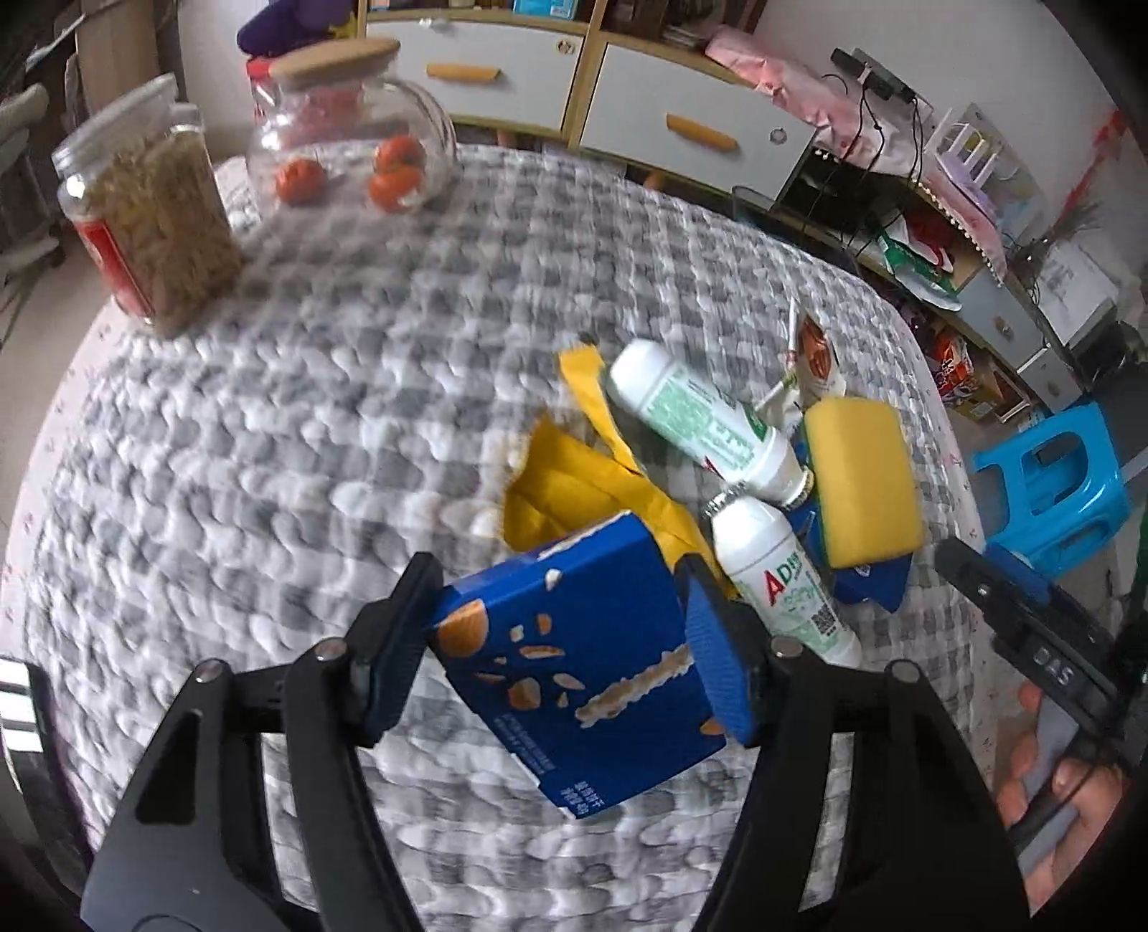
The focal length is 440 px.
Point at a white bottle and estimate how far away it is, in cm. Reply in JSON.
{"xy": [659, 389], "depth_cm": 19.4}
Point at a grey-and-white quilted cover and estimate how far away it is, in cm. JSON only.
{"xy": [257, 474], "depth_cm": 16.6}
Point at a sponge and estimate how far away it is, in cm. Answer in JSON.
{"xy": [859, 454], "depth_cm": 18.0}
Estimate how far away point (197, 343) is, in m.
0.188
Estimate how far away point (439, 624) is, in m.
0.093
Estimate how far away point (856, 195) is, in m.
0.576
